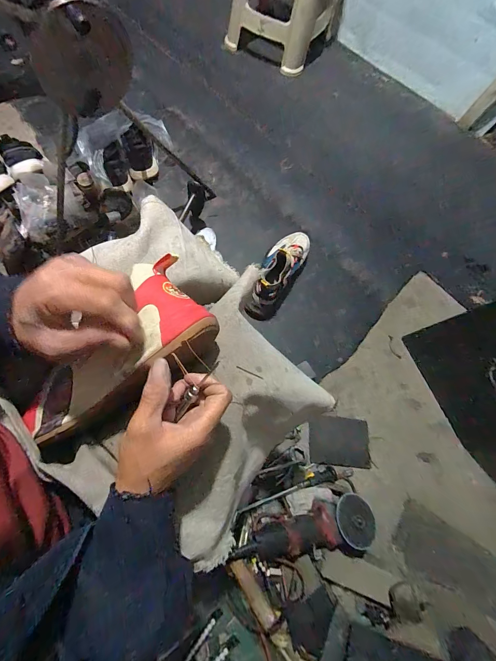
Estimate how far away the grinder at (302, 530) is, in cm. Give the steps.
Edges: (233, 551), (372, 543)
Physical size ≈ 28.3 cm
Size in pixels = sqrt((372 - 233)^2 + (551 - 543)^2) = 139 px
Focal length ≈ 300 px
Distance = focal length * physical size / size in pixels = 300 * 28.3 / 139 = 61.1 cm
